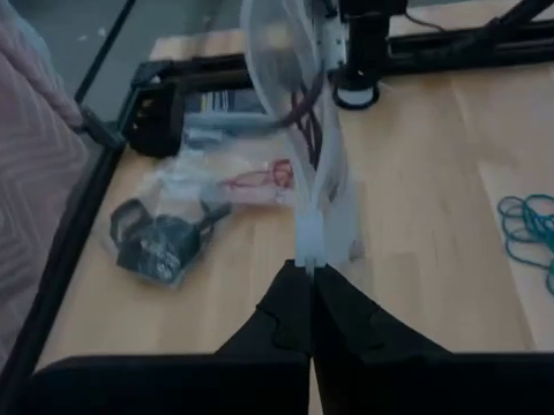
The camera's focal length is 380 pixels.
<question>Camera-to-point at (285,167) range?
[A] 1.52 metres
[B] 0.47 metres
[C] 0.85 metres
[D] 0.26 metres</question>
<answer>[B]</answer>
<question>From this vantage point, how far off is the point at (6,176)?
[A] 1.55 metres
[B] 0.53 metres
[C] 1.08 metres
[D] 0.76 metres</question>
<answer>[C]</answer>
<question>Find the distance between the point at (223,200) and the camera.
[A] 0.28 metres
[B] 0.44 metres
[C] 1.08 metres
[D] 0.69 metres</question>
<answer>[B]</answer>
<question>What's the camera's distance to the point at (440,164)?
[A] 1.96 metres
[B] 0.44 metres
[C] 1.19 metres
[D] 0.73 metres</question>
<answer>[B]</answer>
